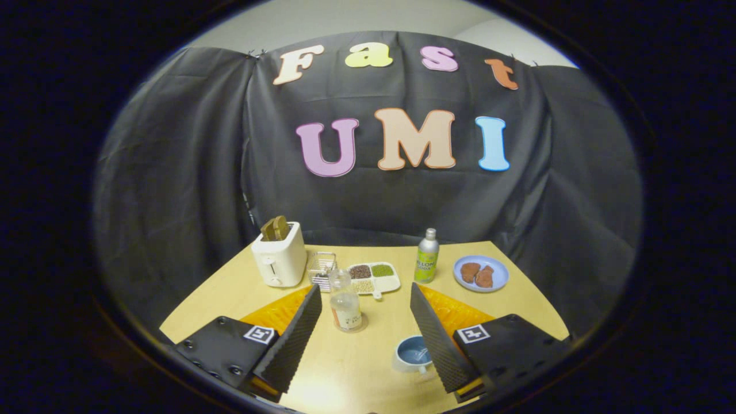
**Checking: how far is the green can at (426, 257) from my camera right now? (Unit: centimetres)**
49.8 centimetres.

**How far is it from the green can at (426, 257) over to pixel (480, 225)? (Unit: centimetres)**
52.8 centimetres.

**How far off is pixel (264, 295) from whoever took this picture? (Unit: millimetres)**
458 millimetres.

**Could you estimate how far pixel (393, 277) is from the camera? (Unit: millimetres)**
555 millimetres.

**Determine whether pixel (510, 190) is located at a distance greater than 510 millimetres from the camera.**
Yes.

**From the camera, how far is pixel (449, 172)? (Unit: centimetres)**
80.1 centimetres.

